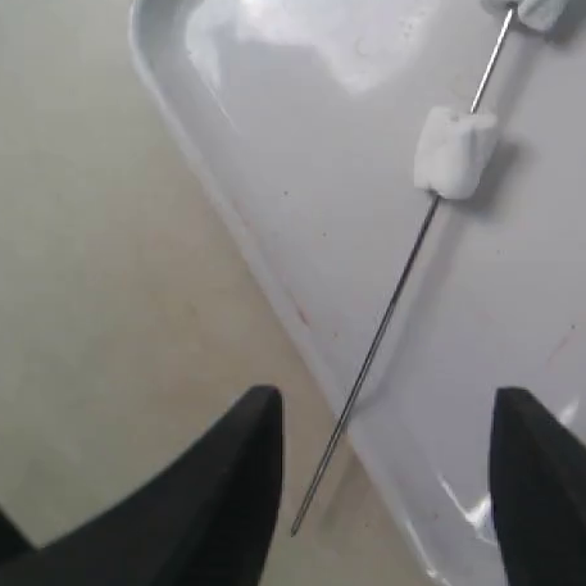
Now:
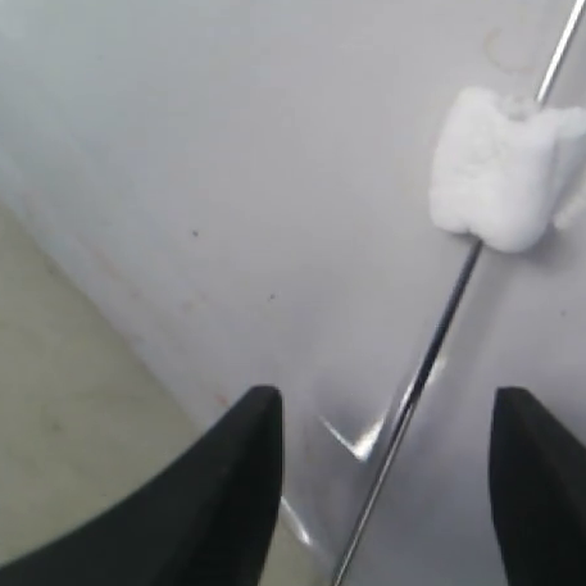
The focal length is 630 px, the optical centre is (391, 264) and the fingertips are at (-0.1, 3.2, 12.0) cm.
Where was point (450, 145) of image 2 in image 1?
[423, 140]
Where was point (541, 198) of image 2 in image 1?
[467, 163]
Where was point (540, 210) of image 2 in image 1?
[467, 170]
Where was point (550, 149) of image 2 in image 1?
[469, 134]
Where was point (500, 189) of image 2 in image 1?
[445, 159]
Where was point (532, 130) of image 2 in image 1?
[461, 124]
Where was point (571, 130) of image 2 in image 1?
[482, 124]
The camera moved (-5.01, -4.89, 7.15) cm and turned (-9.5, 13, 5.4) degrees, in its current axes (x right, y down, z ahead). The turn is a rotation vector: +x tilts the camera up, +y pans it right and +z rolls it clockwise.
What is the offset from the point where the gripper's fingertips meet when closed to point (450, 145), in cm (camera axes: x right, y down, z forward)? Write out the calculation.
Same point in image 1: (423, 140)
Lens distortion: small
Without the rotation = (423, 140) rotated by (9.5, -13, -5.4) degrees = (259, 28)
Shift in x = 259 - 450 = -191 px
Pixels from centre = 259 - 391 = -132 px
Depth = (focal length * move right - pixels from centre * move ahead) / shift = (630 * (-5.01) - (-132) * 7.15) / (-191) = (-3156.3 - (-943.8)) / (-191) = -2212.5 / (-191) = 11.6 cm
Right of the camera = (x - centre x) * depth / focal length = (450 - 391) * 11.6 / 630 = 1.1 cm
Down from the camera = (y - centre y) * depth / focal length = (145 - 264) * 11.6 / 630 = -2.2 cm
From the fingertips = (right, down, depth) - fingertips = (1.1, -2.2, 11.6) - (-0.1, 3.2, 12.0) = (1.2, -5.4, -0.4) cm
Between the fingers? no
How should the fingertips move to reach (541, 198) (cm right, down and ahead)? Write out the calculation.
Same point in image 1: (467, 163)
Lens distortion: small
Without the rotation = (467, 163) rotated by (9.5, -13, -5.4) degrees = (308, 51)
Shift in x = 308 - 541 = -233 px
Pixels from centre = 308 - 391 = -83 px
Depth = (focal length * move right - pixels from centre * move ahead) / shift = (630 * (-5.01) - (-83) * 7.15) / (-233) = (-3156.3 - (-593.45)) / (-233) = -2562.85 / (-233) = 11.0 cm
Right of the camera = (x - centre x) * depth / focal length = (541 - 391) * 11.0 / 630 = 2.6 cm
Down from the camera = (y - centre y) * depth / focal length = (198 - 264) * 11.0 / 630 = -1.2 cm
From the fingertips = (right, down, depth) - fingertips = (2.6, -1.2, 11.0) - (-0.1, 3.2, 12.0) = (2.7, -4.4, -1.0) cm
Between the fingers? no
